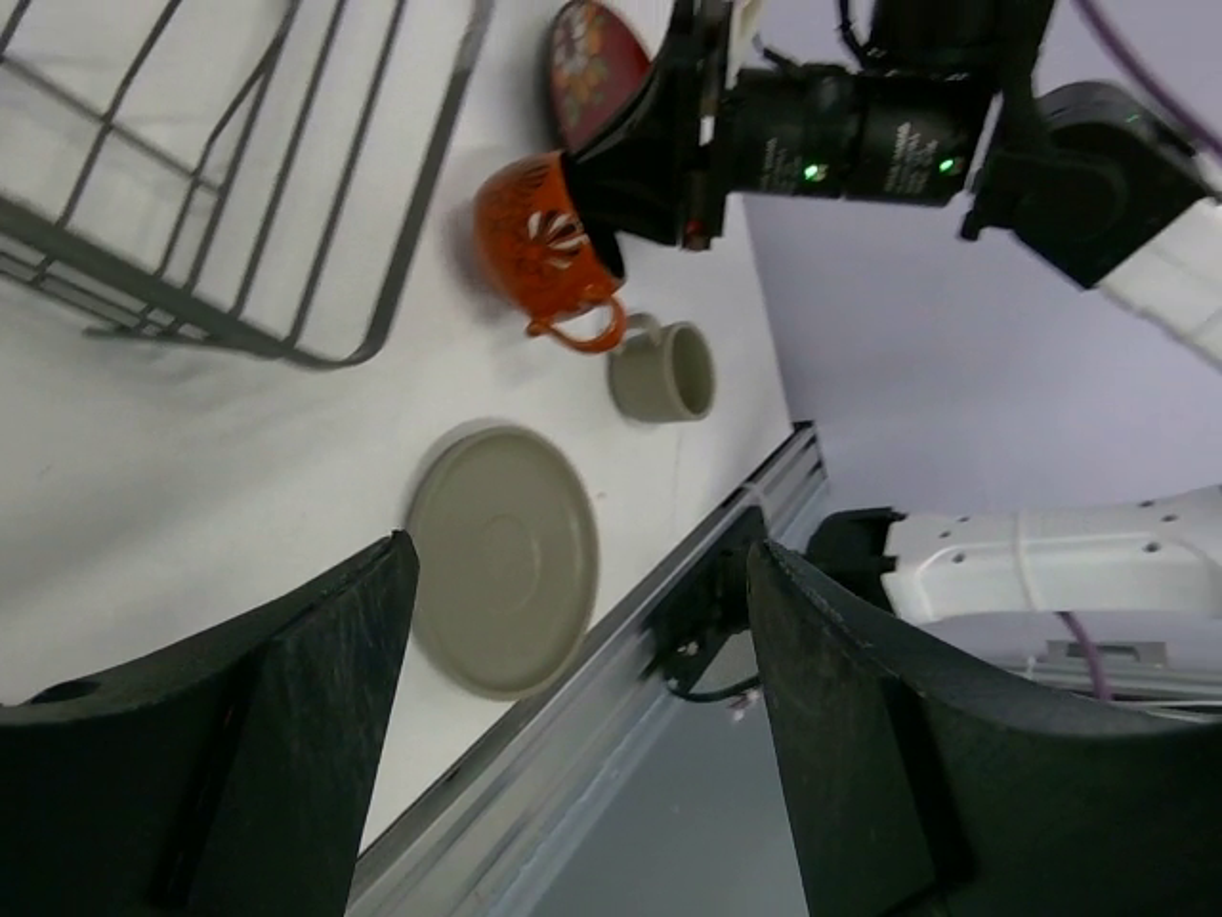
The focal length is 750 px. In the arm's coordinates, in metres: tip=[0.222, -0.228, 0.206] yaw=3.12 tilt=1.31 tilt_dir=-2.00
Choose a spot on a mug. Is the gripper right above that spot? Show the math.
Mug: pixel (548, 262)
Going straight down, the gripper lands at: (130, 576)
Offset right in the picture ≈ 0.134 m
Offset up in the picture ≈ 0.155 m
Picture right, in the arm's axes = (cos(yaw), sin(yaw)) = (cos(3.12), sin(3.12)) = (-1.000, 0.022)
Picture up, in the arm's axes = (-sin(yaw), cos(yaw)) = (-0.022, -1.000)
Move = offset right × picture right + offset up × picture up = 0.134 × (-1.000, 0.022) + 0.155 × (-0.022, -1.000) = (-0.137, -0.152) m
Target = tip + move = (0.222, -0.228) + (-0.137, -0.152) = (0.085, -0.380) m
Distance to move = √((-0.137)² + (-0.152)²) = 0.205 m
Lined up (within 0.02 m)? 0.205 ≥ 0.02, so no
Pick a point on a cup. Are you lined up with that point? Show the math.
Cup: pixel (663, 373)
Going straight down, the gripper lands at: (130, 576)
Offset right in the picture ≈ 0.276 m
Offset up in the picture ≈ 0.143 m
Picture right, in the arm's axes = (cos(yaw), sin(yaw)) = (cos(3.12), sin(3.12)) = (-1.000, 0.022)
Picture up, in the arm's axes = (-sin(yaw), cos(yaw)) = (-0.022, -1.000)
Move = offset right × picture right + offset up × picture up = 0.276 × (-1.000, 0.022) + 0.143 × (-0.022, -1.000) = (-0.279, -0.137) m
Target = tip + move = (0.222, -0.228) + (-0.279, -0.137) = (-0.057, -0.365) m
Distance to move = √((-0.279)² + (-0.137)²) = 0.311 m
Lined up (within 0.02 m)? 0.311 ≥ 0.02, so no
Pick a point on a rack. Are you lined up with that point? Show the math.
Rack: pixel (163, 220)
Going straight down, the gripper lands at: (130, 576)
Offset right in the picture ≈ -0.009 m, ignoring height (the point only appears right of the landing spot because of the viewpoint)
Offset up in the picture ≈ 0.132 m
Picture right, in the arm's axes = (cos(yaw), sin(yaw)) = (cos(3.12), sin(3.12)) = (-1.000, 0.022)
Picture up, in the arm's axes = (-sin(yaw), cos(yaw)) = (-0.022, -1.000)
Move = offset right × picture right + offset up × picture up = -0.009 × (-1.000, 0.022) + 0.132 × (-0.022, -1.000) = (0.006, -0.132) m
Target = tip + move = (0.222, -0.228) + (0.006, -0.132) = (0.228, -0.360) m
Distance to move = √(0.006² + (-0.132)²) = 0.132 m
Lined up (within 0.02 m)? 0.132 ≥ 0.02, so no
